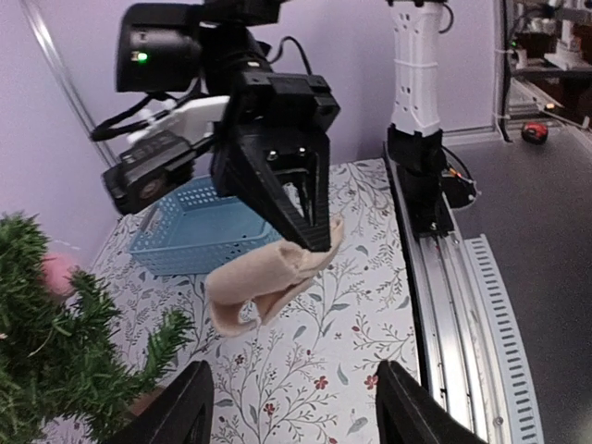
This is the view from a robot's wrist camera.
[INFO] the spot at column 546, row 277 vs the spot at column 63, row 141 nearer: the spot at column 546, row 277
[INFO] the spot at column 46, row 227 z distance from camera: 57.9cm
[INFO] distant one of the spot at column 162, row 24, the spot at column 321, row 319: the spot at column 321, row 319
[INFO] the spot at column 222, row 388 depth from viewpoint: 38.2cm
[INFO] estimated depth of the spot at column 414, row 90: 38.7cm
